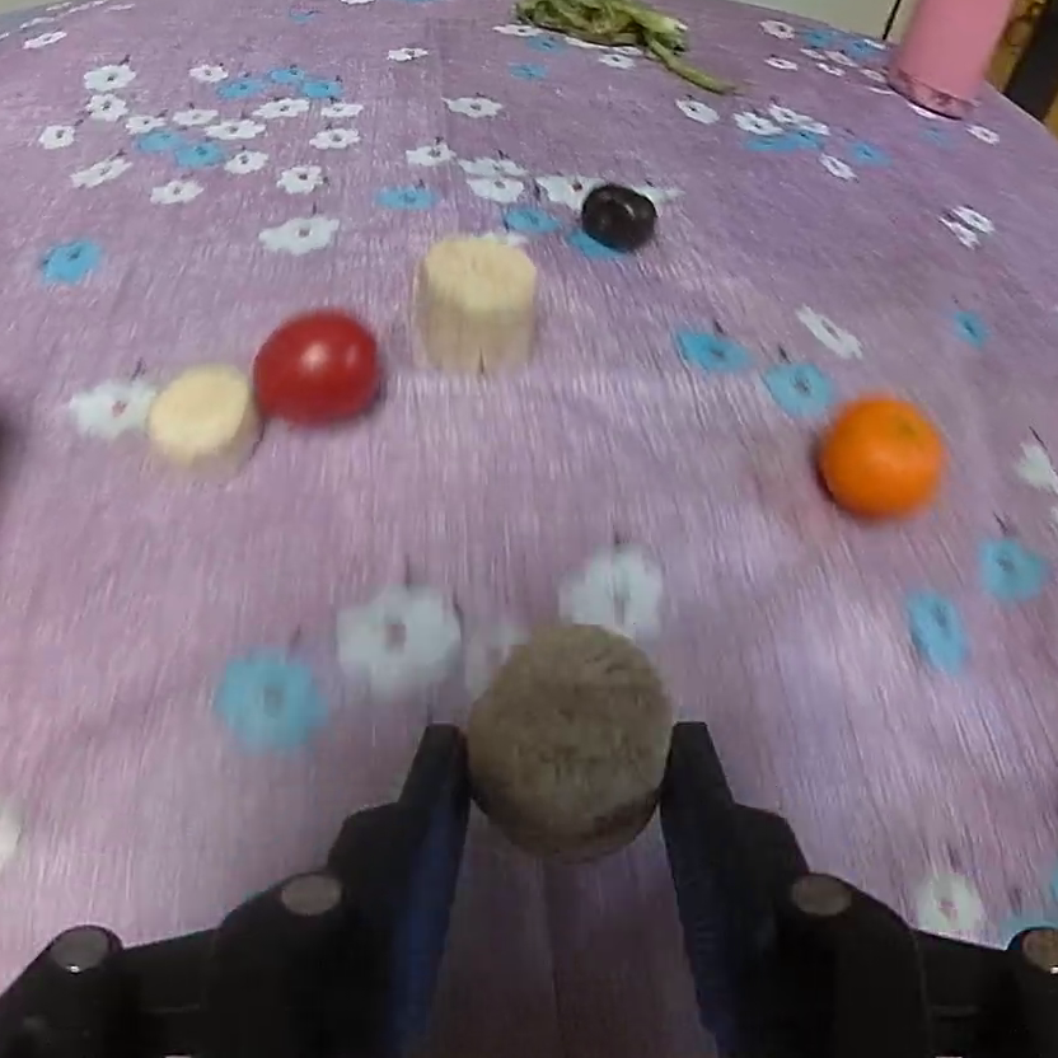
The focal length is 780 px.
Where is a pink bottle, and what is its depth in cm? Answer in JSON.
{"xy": [956, 9], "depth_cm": 38.7}
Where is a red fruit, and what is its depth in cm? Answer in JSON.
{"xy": [321, 365], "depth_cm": 17.7}
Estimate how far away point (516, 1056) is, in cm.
12.0
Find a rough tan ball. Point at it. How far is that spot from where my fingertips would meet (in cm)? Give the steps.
Where the fingertips would meet: pixel (558, 746), depth ≈ 13.1 cm
Rough tan ball: pixel (569, 738), depth ≈ 10.4 cm
Forward = object depth - fingertip depth = 10.4 - 13.1 = -2.7 cm
Right of the fingertips ≈ 0.2 cm
Down from the fingertips ≈ -0.8 cm
Total distance = √(forward² + right² + down²) = √((-2.7)² + 0.2² + (-0.8)²) = 2.8 cm
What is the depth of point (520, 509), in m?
0.189
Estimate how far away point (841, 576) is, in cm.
19.4
